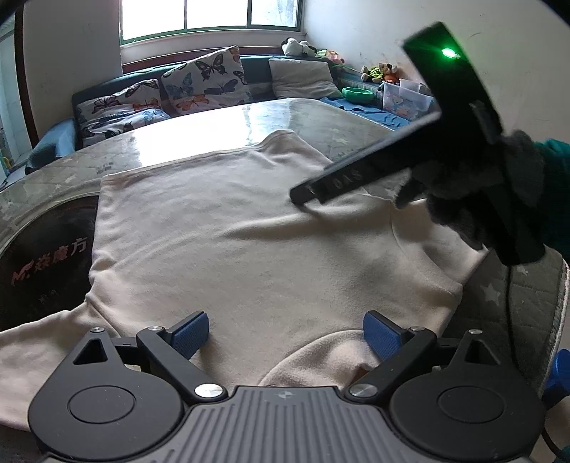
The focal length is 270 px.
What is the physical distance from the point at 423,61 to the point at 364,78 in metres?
2.299

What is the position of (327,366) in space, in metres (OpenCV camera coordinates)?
(0.022, 0.062, 0.133)

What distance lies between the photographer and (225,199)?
0.250 metres

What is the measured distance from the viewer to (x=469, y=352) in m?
0.075

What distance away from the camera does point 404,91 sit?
1532mm

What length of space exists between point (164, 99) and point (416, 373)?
6.424ft

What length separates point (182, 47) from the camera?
1768 mm

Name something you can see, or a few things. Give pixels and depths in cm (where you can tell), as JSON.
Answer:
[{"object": "dark round inset", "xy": [46, 256]}, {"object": "cream sweatshirt", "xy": [249, 249], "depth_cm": 20.1}]

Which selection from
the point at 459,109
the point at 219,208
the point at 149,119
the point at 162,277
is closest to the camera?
the point at 459,109

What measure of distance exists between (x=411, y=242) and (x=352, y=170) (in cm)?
9.2

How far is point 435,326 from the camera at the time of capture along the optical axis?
0.494 ft

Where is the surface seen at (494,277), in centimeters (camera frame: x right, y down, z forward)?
(20.1, 2.6, 19.8)

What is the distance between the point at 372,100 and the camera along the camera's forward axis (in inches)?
71.12

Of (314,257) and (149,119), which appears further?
(149,119)

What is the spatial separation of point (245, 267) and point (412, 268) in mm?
126

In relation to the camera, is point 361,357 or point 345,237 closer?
point 361,357

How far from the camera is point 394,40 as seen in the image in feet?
5.103

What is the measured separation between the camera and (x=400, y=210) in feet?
0.769
